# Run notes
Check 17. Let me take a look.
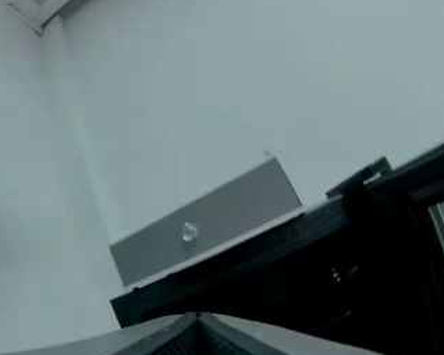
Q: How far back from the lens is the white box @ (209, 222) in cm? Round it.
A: around 23 cm
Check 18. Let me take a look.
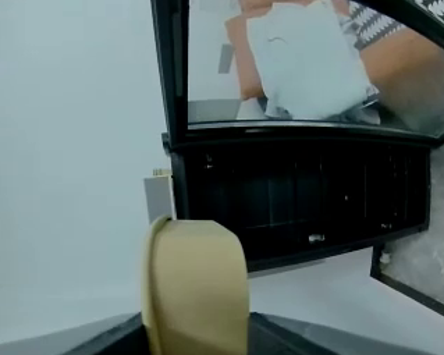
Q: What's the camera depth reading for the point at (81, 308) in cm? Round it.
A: around 71 cm
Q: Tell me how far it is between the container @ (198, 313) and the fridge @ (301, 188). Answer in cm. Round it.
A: around 88 cm
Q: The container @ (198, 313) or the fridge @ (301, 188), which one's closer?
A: the container
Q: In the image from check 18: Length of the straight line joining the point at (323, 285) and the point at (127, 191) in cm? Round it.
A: around 98 cm
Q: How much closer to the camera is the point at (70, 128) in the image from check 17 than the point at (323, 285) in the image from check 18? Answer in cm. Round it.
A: 12 cm
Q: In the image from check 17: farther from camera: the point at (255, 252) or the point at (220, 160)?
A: the point at (220, 160)
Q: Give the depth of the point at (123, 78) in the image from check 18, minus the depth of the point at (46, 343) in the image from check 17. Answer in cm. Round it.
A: 51 cm
